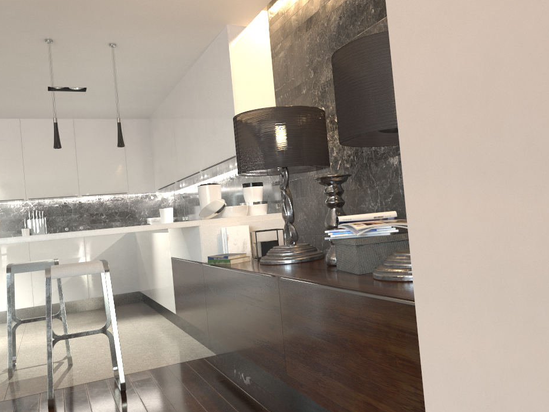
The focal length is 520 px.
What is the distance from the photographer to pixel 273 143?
3.04 meters

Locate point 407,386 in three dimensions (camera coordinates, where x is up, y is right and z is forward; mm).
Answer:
(-576, 425, 1627)

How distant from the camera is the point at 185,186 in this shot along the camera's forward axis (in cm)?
678

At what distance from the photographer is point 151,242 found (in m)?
5.90

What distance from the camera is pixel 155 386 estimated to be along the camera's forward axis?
3295mm

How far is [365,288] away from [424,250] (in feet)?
2.67

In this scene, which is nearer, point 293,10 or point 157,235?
point 293,10

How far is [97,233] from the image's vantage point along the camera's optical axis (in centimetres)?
364

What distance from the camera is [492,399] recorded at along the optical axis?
957 millimetres

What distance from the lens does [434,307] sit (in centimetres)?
108

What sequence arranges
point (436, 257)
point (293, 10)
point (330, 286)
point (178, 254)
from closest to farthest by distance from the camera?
point (436, 257) → point (330, 286) → point (293, 10) → point (178, 254)

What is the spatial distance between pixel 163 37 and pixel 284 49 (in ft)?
3.38

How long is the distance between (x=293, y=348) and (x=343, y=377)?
0.47 meters

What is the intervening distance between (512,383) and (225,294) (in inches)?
103

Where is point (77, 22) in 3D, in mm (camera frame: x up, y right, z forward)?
(1325, -1412, 3857)

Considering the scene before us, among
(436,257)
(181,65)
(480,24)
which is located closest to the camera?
(480,24)

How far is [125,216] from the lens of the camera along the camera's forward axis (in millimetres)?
7595

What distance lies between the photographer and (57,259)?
4.17 meters

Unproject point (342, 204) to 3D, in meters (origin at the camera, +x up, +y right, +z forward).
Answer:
(0.01, 0.37, 2.78)

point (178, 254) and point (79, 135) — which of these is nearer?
point (178, 254)

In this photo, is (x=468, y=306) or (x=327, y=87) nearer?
(x=468, y=306)

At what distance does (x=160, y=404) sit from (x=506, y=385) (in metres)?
2.42

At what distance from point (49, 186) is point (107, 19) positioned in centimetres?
369
